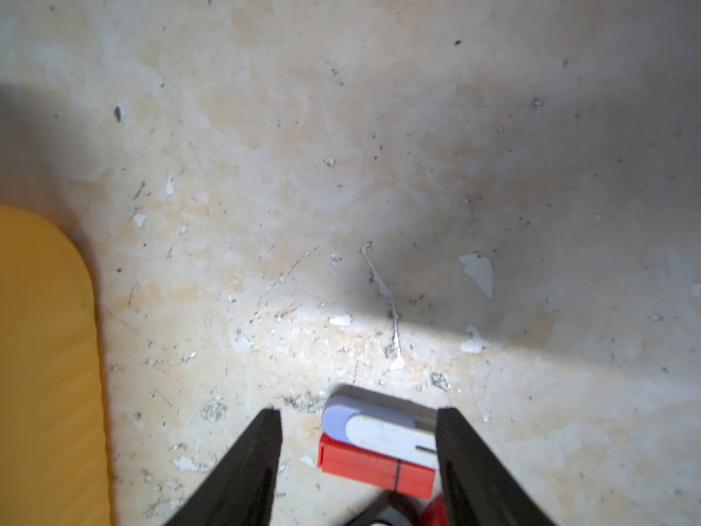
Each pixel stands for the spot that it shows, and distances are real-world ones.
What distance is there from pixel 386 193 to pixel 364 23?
6.2 centimetres

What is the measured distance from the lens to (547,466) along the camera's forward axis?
136mm

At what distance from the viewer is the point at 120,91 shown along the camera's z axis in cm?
13.3

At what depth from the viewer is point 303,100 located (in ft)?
0.40

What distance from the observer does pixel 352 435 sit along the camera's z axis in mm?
141

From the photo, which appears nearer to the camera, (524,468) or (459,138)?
(459,138)

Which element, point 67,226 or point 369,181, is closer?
point 369,181

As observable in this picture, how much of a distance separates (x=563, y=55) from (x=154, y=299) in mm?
203

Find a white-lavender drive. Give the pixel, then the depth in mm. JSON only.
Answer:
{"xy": [376, 426], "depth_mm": 138}

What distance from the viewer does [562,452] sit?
0.13 metres

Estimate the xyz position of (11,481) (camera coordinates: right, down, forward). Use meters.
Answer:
(-0.136, 0.082, 0.116)

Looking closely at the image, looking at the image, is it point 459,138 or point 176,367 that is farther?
point 176,367

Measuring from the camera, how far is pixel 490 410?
13.5 centimetres

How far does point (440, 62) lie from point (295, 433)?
17.1cm

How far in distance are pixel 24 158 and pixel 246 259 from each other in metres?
0.13

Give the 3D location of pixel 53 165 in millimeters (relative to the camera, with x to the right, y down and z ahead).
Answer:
(-151, -46, 145)

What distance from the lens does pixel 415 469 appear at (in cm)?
14.0

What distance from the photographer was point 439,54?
0.11 metres
